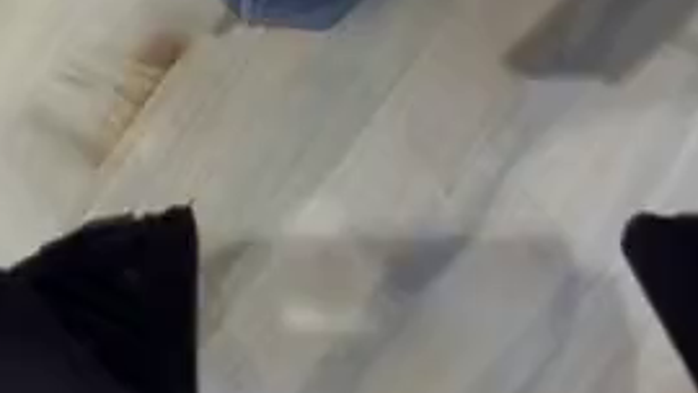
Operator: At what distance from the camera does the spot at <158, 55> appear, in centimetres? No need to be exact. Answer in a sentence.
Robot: The estimated depth of the spot at <158, 55> from the camera is 44 cm.
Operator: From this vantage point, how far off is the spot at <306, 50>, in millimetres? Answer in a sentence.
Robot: The estimated depth of the spot at <306, 50> from the camera is 445 mm.
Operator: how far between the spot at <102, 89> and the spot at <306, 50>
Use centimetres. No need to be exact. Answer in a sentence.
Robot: A string stretched from the spot at <102, 89> to the spot at <306, 50> would measure 10 cm.
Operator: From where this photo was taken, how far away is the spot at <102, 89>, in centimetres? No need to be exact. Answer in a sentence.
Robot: The range from the camera to the spot at <102, 89> is 44 cm.
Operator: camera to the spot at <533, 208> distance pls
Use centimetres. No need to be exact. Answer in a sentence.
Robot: The estimated depth of the spot at <533, 208> from the camera is 44 cm.
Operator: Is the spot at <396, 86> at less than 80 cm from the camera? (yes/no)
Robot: Yes.
